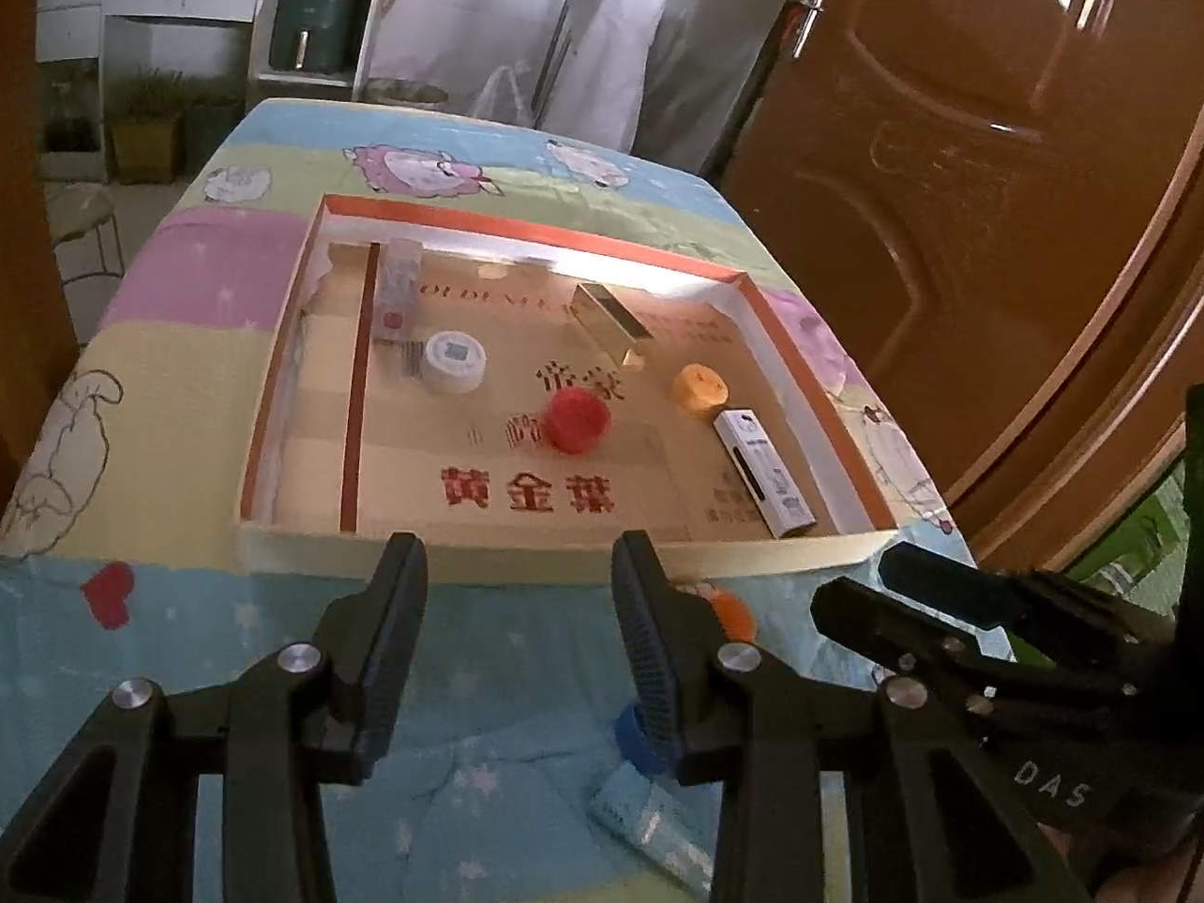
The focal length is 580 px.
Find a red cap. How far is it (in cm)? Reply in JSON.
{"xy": [578, 420], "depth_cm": 26.1}
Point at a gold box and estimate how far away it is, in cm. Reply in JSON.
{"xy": [610, 322], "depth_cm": 31.6}
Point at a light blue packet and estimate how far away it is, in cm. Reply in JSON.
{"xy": [653, 821], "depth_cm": 14.7}
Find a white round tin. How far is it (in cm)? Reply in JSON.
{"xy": [456, 356], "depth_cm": 26.3}
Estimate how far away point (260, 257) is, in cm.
30.6
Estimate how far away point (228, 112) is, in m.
1.448
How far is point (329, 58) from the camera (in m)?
1.402
